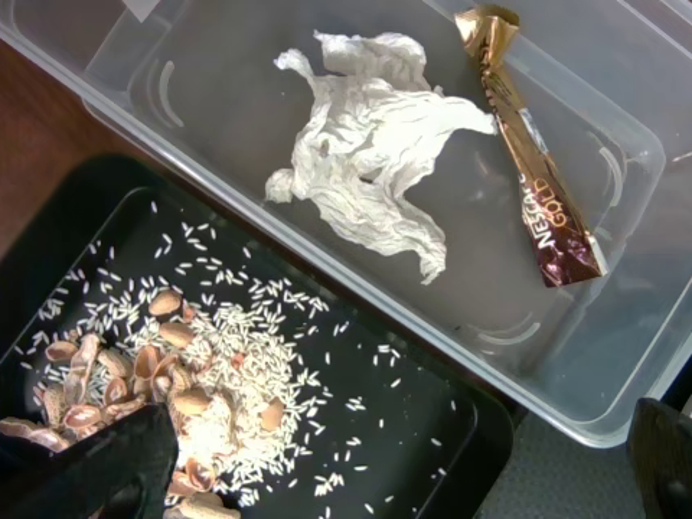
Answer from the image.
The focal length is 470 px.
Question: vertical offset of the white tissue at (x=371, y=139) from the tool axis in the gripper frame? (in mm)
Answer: up 21 millimeters

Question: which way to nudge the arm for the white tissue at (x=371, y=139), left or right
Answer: left

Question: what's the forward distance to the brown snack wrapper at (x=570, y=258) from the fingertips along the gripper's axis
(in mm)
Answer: 174 millimeters

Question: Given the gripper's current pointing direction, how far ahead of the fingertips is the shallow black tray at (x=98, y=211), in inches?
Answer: 7.1 inches

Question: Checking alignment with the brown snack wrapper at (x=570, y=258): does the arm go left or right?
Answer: right

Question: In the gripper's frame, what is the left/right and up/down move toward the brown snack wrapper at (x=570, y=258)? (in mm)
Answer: right 95 millimeters, down 46 millimeters

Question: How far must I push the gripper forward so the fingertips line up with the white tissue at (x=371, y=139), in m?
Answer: 0.178 meters

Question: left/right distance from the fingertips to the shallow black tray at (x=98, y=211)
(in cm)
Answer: left 17.6 centimeters

